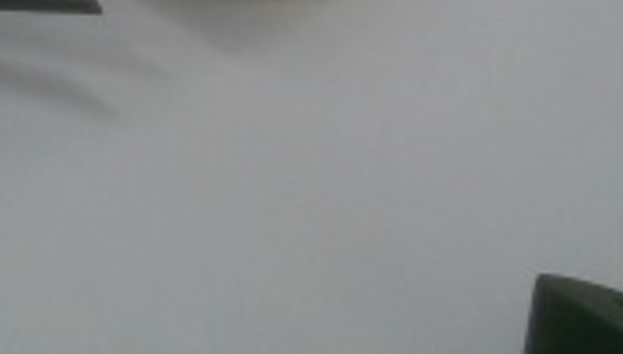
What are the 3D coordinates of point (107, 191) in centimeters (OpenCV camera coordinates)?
(-6.4, 0.4, 24.5)

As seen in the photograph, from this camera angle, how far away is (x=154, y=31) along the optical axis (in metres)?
0.31

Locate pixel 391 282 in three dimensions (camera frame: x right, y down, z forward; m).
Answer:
(0.021, 0.029, 0.226)

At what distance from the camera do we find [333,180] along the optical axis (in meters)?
0.26

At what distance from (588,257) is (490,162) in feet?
0.14

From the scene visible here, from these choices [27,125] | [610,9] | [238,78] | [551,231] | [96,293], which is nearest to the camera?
[96,293]

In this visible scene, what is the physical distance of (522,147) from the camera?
0.890 feet

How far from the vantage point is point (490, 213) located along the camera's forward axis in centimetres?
24.8

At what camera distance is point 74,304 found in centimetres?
21.1

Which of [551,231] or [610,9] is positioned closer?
[551,231]

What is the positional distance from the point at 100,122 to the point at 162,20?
66mm

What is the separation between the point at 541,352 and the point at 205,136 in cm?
18.1

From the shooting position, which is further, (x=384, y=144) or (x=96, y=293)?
(x=384, y=144)

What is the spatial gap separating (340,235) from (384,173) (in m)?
0.03

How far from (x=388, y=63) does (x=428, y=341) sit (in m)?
0.12

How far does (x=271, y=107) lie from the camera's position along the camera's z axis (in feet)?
0.92

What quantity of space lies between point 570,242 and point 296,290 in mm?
79

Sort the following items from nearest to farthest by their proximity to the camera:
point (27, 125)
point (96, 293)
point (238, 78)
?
point (96, 293)
point (27, 125)
point (238, 78)

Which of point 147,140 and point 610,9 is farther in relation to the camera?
point 610,9

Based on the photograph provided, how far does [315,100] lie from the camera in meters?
0.28

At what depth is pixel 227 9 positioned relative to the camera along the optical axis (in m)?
0.33

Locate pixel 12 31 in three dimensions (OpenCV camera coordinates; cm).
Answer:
(-11.9, -5.9, 30.9)

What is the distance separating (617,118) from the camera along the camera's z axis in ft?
0.93
